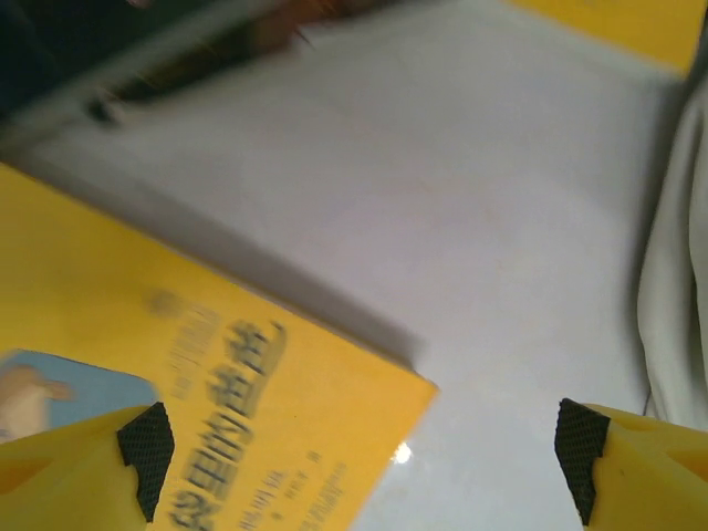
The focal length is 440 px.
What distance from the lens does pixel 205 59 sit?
0.409ft

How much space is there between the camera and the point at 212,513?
14.8 centimetres

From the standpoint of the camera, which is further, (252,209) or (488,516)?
(488,516)

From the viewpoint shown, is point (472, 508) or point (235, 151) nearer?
point (235, 151)

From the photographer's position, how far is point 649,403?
0.761 ft

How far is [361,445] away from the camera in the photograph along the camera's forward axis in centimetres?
16.2

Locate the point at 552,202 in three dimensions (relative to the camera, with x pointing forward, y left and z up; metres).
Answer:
(0.193, -0.088, 0.028)

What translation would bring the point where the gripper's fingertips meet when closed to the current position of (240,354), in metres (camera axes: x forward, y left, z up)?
(0.046, 0.038, 0.006)

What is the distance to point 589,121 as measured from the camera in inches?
7.55

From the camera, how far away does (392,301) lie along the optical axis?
17.5 cm

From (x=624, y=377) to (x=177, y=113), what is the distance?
0.798 feet

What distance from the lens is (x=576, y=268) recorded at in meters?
0.20

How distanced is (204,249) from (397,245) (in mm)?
72

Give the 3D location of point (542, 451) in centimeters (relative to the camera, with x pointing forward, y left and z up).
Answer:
(21.7, -9.4, -9.4)

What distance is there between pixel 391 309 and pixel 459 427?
0.07 meters

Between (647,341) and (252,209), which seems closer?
(252,209)

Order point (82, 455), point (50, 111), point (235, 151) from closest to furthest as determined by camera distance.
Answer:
point (82, 455) < point (50, 111) < point (235, 151)

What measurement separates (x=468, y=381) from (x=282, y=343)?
0.09m

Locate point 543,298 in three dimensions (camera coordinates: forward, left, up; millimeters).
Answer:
(200, -87, -15)

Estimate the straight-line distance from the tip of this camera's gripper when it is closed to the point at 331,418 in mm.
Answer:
66

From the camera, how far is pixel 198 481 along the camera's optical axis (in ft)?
0.47

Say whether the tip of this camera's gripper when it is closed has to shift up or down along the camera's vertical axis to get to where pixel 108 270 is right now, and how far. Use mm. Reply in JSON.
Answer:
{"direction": "up", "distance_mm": 33}

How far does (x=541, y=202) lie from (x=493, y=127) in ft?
0.13

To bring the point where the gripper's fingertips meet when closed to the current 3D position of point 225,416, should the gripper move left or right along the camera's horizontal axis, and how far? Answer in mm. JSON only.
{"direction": "left", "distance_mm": 44}

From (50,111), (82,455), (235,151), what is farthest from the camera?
(235,151)

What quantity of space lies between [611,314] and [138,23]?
229 millimetres

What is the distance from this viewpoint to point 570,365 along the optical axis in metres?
0.21
